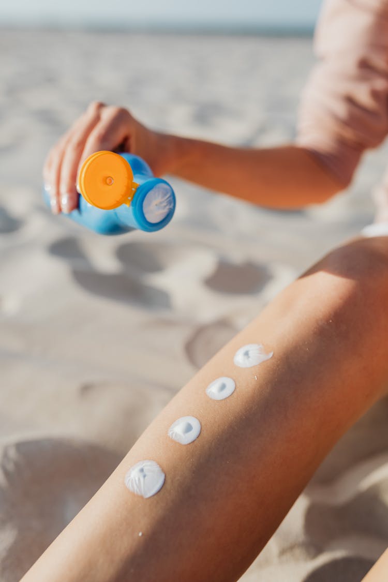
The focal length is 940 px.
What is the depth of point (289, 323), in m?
0.81
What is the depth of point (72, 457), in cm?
87.1
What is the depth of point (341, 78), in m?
1.12
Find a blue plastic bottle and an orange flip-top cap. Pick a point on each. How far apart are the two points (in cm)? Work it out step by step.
Blue plastic bottle: at (121, 195), depth ≈ 75.1 cm
Orange flip-top cap: at (106, 180), depth ≈ 74.3 cm
Difference in the image plane ≈ 1.6 cm
Depth difference = 75.1 - 74.3 = 0.8 cm
Total distance = √(difference in the image plane² + depth difference²) = √(1.6² + 0.8²) = 1.8 cm
